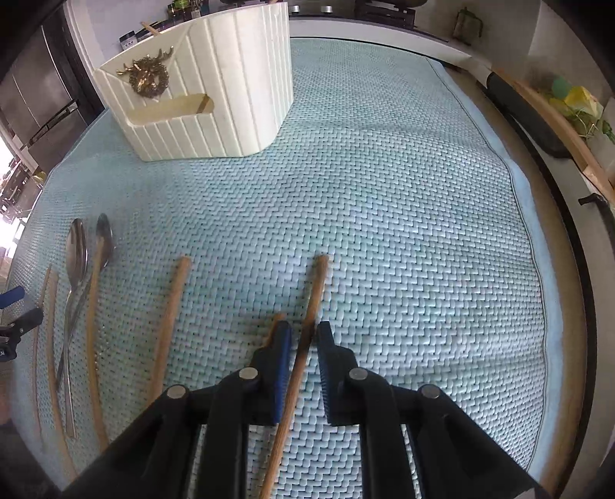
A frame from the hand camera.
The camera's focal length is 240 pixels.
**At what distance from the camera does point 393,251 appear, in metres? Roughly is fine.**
0.14 metres

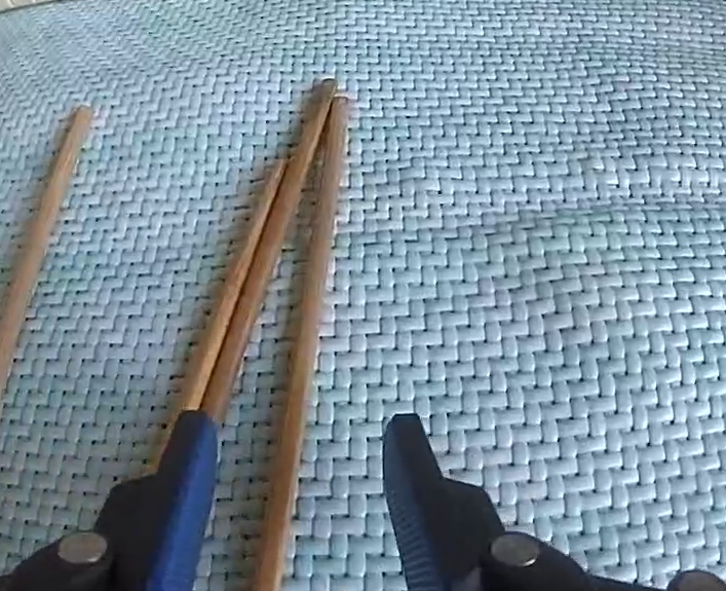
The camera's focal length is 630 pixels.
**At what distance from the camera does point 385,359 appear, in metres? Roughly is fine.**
0.16 metres

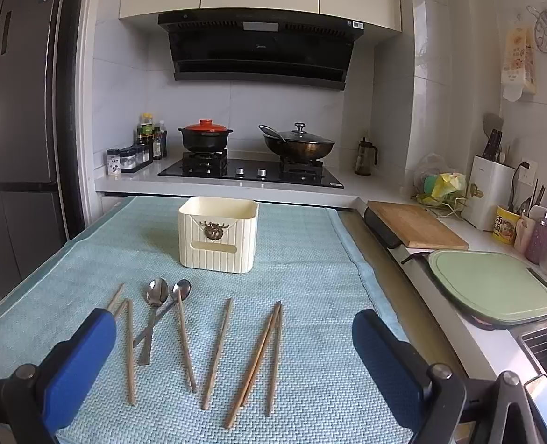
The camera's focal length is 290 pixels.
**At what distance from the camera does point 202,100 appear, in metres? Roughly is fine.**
1.42 metres

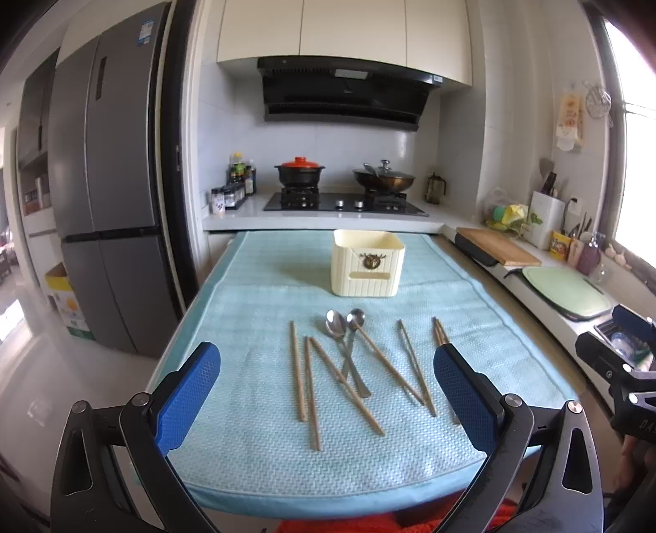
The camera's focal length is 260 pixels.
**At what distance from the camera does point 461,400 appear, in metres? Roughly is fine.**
0.08 metres

